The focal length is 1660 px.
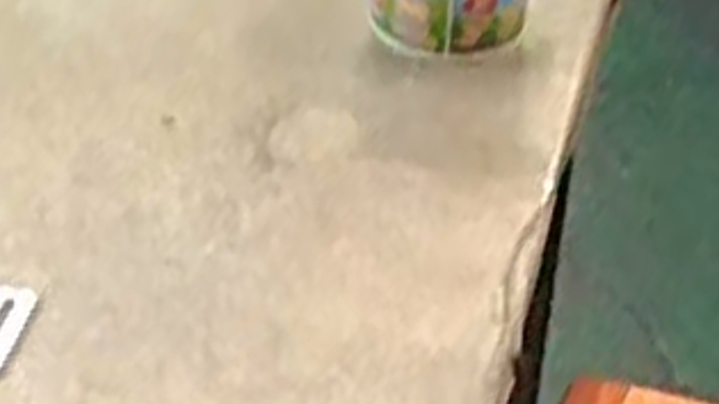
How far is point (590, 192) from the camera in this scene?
1978 mm

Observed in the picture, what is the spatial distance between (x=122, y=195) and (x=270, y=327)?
106mm

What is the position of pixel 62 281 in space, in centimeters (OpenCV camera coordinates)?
(-12.0, 3.2, 68.7)

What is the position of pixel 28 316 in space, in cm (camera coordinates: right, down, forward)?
(-13.0, 4.5, 66.7)

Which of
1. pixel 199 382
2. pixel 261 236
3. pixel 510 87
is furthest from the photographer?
pixel 510 87

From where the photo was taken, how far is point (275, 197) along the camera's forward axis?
73.7 centimetres

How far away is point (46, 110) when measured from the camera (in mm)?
790

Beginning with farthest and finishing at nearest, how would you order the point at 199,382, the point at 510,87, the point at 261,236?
the point at 510,87, the point at 261,236, the point at 199,382

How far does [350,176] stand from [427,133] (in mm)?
47

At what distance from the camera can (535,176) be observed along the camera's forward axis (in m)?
0.75

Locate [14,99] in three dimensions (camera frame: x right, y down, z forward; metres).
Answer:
(-0.162, -0.048, 0.797)

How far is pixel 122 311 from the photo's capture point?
0.68m

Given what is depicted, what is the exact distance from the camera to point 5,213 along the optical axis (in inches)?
28.51

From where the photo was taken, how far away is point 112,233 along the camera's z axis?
0.71 m

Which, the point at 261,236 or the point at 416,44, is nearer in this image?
the point at 261,236

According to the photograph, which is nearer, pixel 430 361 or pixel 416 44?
pixel 430 361

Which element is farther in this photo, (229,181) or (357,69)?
(357,69)

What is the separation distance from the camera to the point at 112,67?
0.82 m

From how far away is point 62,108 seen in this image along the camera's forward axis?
0.79 meters

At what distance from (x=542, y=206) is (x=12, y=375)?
0.24m

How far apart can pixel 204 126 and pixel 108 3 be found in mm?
133

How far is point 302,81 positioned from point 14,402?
24.7 cm

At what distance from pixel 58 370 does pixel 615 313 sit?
1.08m
